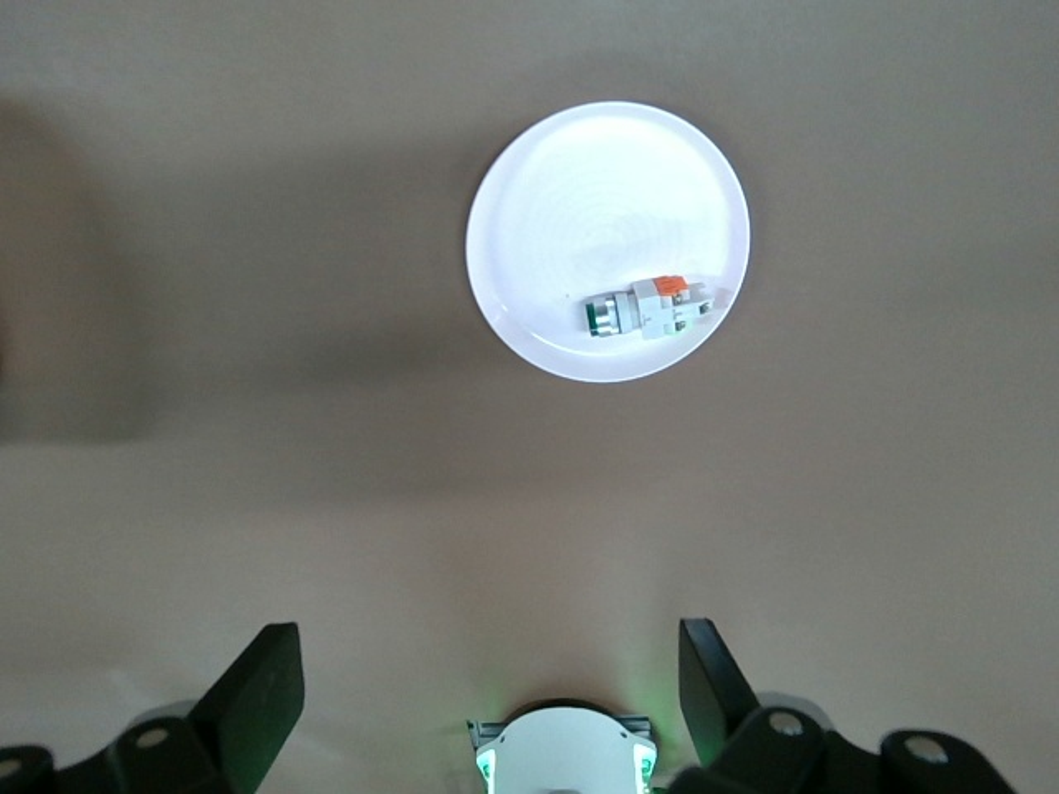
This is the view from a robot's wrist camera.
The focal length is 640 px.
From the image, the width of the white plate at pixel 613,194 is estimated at 18.5 cm.
